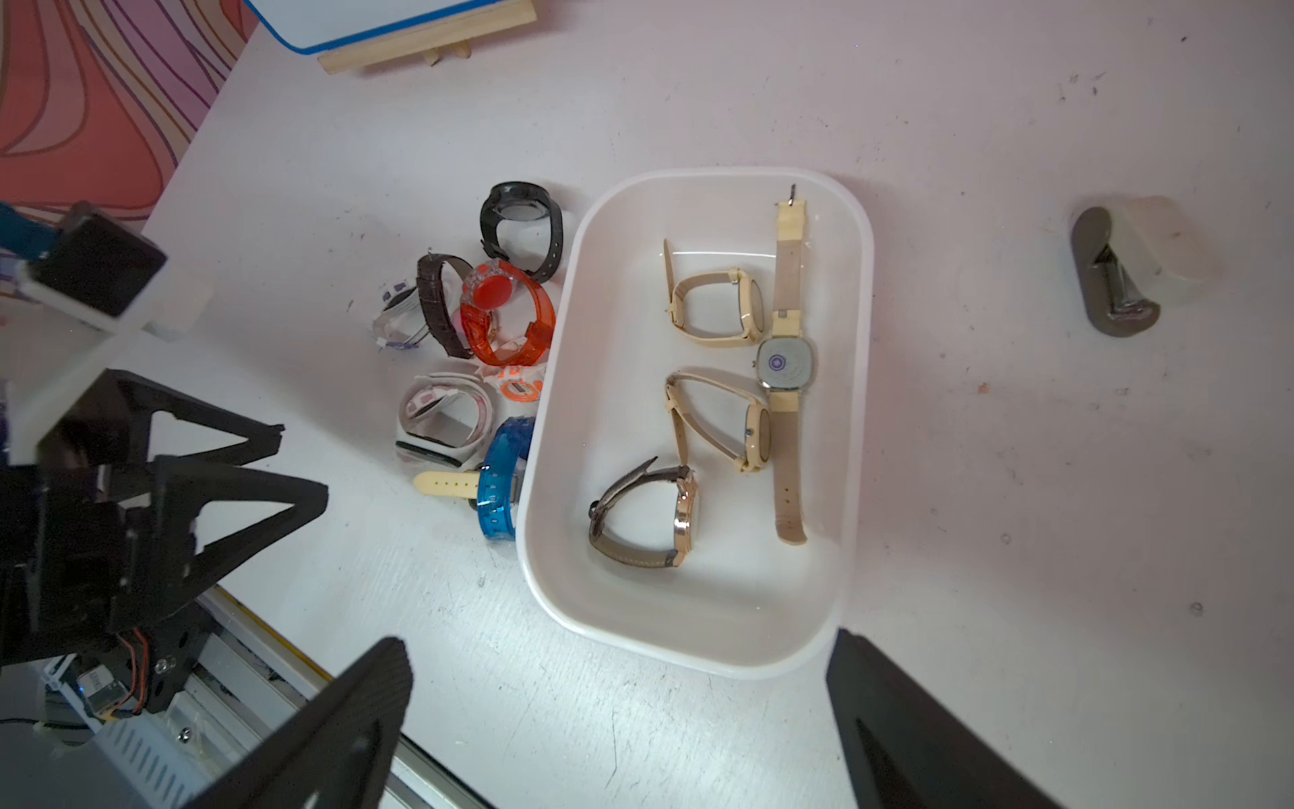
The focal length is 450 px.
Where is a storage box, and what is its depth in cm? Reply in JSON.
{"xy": [735, 609], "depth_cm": 26.0}
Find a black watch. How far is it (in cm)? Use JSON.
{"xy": [522, 211], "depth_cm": 36.0}
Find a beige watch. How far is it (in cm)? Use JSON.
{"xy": [783, 363], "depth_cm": 28.4}
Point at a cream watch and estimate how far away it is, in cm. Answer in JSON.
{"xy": [747, 307], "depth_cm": 27.3}
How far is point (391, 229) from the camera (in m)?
0.406
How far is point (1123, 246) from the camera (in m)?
0.235
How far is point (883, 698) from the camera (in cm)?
8.4
